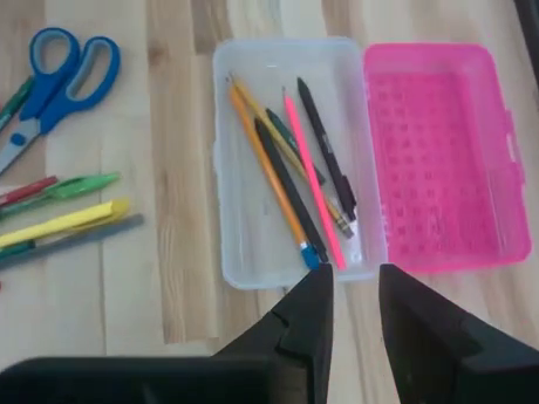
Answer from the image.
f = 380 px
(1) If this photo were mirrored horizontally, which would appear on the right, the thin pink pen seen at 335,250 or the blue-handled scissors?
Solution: the blue-handled scissors
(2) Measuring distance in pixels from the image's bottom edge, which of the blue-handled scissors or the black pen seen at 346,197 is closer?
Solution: the black pen
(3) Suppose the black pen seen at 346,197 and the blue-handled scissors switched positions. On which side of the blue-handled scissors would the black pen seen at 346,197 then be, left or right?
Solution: left
